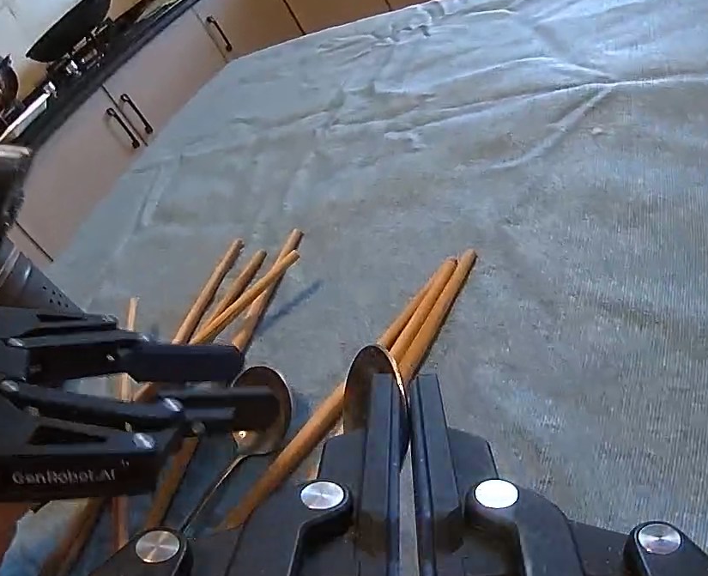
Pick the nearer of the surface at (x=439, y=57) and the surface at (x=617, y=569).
The surface at (x=617, y=569) sits closer.

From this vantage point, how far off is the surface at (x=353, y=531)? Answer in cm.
Estimated at 7.8 cm.

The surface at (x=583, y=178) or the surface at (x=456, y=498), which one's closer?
The surface at (x=456, y=498) is nearer the lens.

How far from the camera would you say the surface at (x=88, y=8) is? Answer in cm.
I'd say 118.6 cm.

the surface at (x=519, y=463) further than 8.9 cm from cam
Yes.

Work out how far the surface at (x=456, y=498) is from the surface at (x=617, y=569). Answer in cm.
I'd say 2.9 cm.

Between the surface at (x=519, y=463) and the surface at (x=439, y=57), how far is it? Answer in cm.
The distance is about 33.1 cm.

